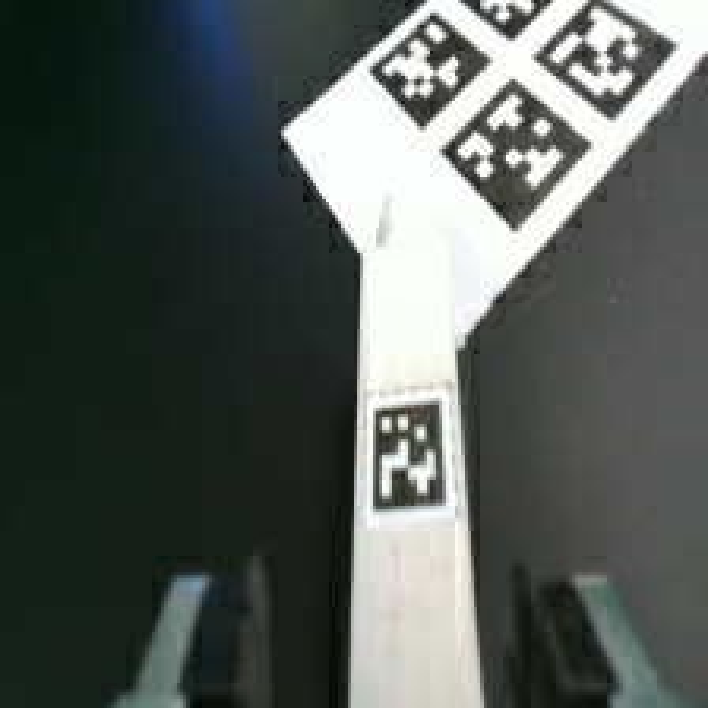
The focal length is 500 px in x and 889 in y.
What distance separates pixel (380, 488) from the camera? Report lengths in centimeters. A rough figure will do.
13 cm
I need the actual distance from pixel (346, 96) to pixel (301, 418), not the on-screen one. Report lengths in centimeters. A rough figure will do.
12 cm
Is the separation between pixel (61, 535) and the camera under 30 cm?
Yes
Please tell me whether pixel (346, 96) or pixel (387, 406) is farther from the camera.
Pixel (346, 96)
